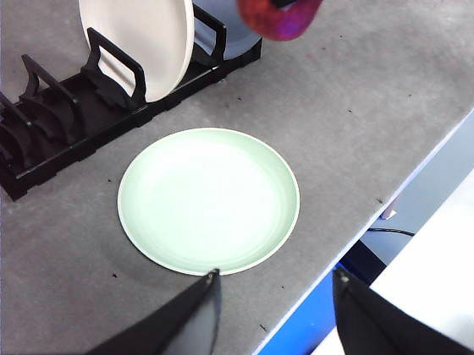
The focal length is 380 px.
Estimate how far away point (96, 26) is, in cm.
51.0
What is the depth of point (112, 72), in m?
0.52
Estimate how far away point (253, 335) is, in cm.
37.7
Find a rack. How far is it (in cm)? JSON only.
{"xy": [57, 124], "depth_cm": 45.8}
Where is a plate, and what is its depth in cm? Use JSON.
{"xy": [207, 200], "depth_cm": 44.7}
